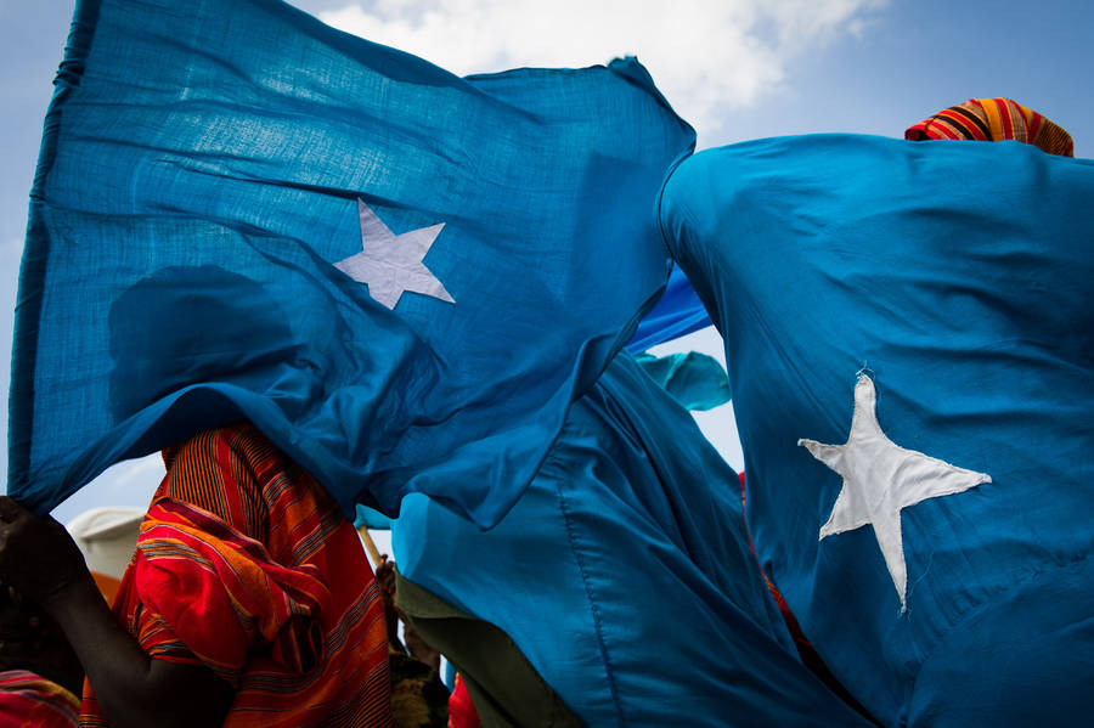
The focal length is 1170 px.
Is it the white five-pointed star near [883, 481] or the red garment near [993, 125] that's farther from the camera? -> The red garment, I'd say.
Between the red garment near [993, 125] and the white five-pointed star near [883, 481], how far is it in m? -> 0.65m or so.
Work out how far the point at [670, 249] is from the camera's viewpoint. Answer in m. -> It's 1.49m away.
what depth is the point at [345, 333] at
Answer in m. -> Looks like 1.46m.
